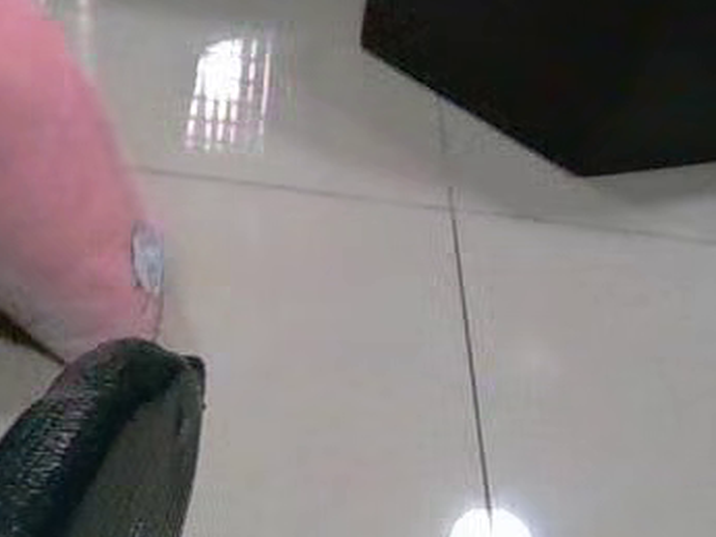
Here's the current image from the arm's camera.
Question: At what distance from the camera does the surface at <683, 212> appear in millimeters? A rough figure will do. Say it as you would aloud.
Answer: one thousand nineteen millimetres

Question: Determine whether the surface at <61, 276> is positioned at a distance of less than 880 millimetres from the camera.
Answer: yes

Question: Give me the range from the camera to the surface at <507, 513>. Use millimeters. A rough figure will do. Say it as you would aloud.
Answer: seven hundred twenty-one millimetres

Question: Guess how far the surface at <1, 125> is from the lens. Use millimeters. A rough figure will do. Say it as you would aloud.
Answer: five hundred eighty-five millimetres

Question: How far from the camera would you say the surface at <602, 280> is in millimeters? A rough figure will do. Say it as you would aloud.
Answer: nine hundred fifteen millimetres

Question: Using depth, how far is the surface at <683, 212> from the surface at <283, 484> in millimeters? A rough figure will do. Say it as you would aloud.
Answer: six hundred eleven millimetres

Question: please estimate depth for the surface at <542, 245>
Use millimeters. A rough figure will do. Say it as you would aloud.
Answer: nine hundred thirty-eight millimetres

